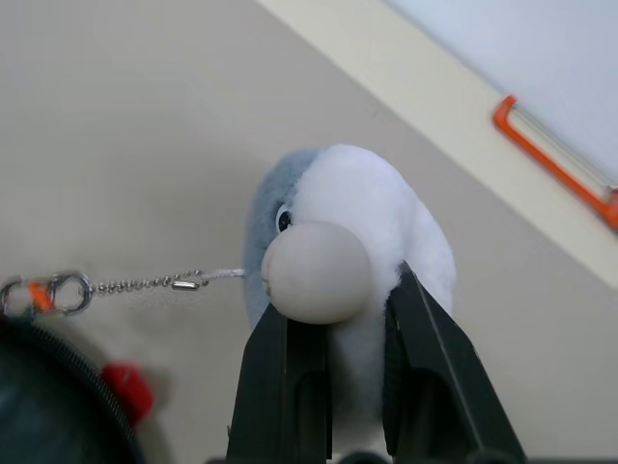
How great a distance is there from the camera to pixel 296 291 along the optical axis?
0.066m

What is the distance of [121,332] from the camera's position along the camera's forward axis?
0.609 ft

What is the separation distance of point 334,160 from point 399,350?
0.147ft

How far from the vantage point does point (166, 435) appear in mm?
175

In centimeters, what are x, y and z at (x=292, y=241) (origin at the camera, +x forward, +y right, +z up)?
(6.9, -0.2, -0.2)

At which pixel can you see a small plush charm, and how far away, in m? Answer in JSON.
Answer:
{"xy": [357, 193], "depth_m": 0.081}

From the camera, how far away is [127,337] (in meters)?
0.186

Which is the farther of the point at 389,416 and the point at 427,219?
the point at 427,219

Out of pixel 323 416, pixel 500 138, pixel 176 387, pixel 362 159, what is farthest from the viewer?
pixel 500 138

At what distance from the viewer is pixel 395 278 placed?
7.5cm

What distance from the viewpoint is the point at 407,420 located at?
0.066 meters

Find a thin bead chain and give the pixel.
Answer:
[145,284]

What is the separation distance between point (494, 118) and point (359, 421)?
1.648ft

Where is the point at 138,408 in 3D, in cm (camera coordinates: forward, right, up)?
(16.8, -7.4, -7.9)

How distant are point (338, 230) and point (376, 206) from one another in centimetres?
1.3

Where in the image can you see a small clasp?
(42,291)

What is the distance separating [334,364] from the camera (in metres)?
0.071

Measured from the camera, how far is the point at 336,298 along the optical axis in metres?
0.066

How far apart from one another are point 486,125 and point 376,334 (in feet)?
1.565

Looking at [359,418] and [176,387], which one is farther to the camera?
[176,387]
